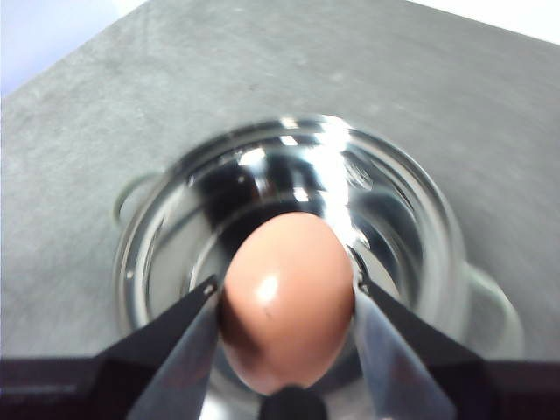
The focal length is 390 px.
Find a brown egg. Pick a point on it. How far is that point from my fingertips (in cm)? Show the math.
Where the fingertips would meet: at (286, 284), depth ≈ 13.4 cm
Brown egg: at (286, 306), depth ≈ 10.7 cm
Ahead = object depth - fingertip depth = 10.7 - 13.4 = -2.7 cm
Right of the fingertips ≈ 0.0 cm
Down from the fingertips ≈ 0.1 cm
Straight-line distance = sqrt(ahead^2 + right^2 + down^2) = sqrt((-2.7)^2 + 0.0^2 + 0.1^2) = 2.7 cm
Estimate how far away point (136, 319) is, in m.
0.27
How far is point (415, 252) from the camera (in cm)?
28.5
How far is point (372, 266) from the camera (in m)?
0.35
